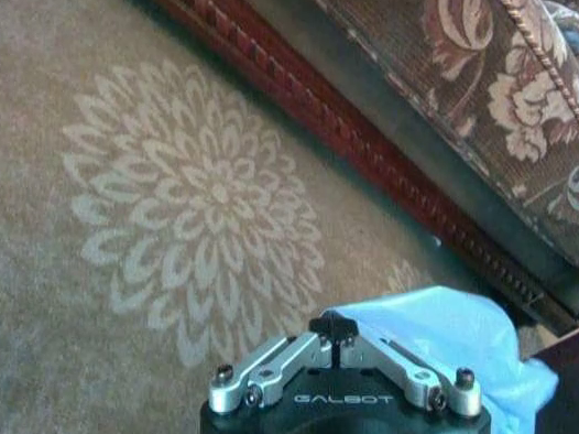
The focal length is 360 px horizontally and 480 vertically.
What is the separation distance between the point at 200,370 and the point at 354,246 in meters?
0.422

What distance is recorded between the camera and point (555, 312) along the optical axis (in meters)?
1.057

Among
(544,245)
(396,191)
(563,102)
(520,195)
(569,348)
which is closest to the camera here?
(569,348)

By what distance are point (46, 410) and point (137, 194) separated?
0.223 meters

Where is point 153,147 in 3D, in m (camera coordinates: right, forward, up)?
(-0.206, 0.559, 0.080)

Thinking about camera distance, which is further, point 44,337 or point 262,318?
point 262,318

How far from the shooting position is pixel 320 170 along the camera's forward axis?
0.813m

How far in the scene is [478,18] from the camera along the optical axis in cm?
52.0

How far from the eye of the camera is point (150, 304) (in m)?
0.462

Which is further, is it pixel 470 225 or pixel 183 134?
pixel 470 225

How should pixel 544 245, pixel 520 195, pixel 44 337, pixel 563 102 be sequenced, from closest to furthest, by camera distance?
pixel 44 337 < pixel 563 102 < pixel 520 195 < pixel 544 245

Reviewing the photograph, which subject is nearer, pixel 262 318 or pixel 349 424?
pixel 349 424

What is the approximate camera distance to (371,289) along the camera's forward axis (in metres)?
0.759

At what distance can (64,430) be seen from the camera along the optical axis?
36.1cm

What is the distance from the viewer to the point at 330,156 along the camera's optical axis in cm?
85.7

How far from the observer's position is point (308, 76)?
0.654 metres

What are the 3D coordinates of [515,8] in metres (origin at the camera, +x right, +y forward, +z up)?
(0.352, 0.525, 0.243)

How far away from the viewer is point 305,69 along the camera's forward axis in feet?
2.128

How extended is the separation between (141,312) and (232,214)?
0.197 metres

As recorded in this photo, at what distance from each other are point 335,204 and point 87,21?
519 mm

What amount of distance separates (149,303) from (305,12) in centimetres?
40.8

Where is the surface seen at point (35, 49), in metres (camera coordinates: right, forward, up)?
(-0.345, 0.509, 0.172)

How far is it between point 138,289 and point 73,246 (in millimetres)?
80
